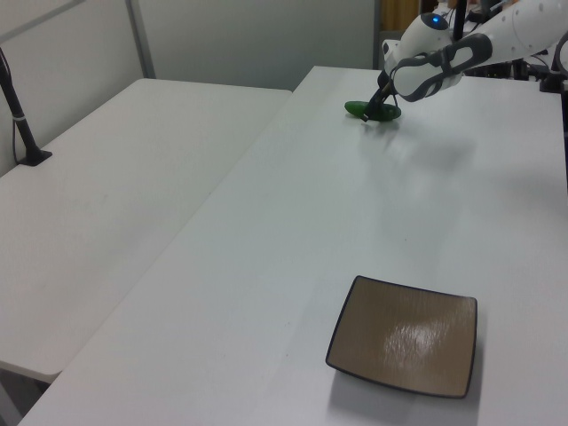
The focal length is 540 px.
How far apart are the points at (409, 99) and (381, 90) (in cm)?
18.7
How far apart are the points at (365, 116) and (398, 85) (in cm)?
26.1
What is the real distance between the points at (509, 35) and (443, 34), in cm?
21.8
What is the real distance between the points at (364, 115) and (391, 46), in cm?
20.7
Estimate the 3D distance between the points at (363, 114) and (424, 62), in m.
0.347
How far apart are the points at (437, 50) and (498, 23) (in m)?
0.204
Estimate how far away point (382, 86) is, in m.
1.451
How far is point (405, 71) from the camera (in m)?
1.251
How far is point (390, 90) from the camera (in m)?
1.447
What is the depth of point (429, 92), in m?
1.273
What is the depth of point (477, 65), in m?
1.143
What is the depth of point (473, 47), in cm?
112.0
